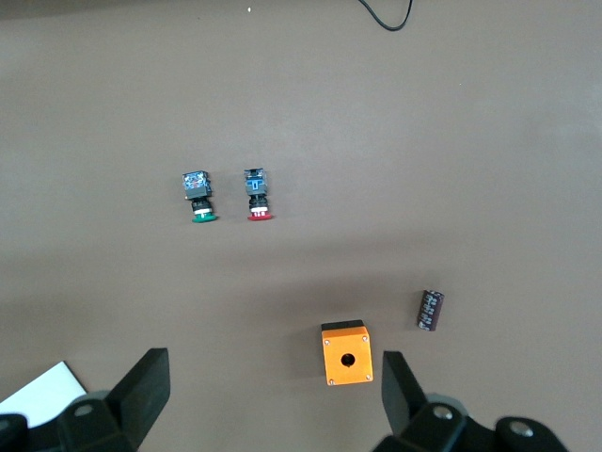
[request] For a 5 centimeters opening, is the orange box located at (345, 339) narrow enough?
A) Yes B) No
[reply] B
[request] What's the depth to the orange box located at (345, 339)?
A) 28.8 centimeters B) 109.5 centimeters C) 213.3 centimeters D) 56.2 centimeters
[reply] D
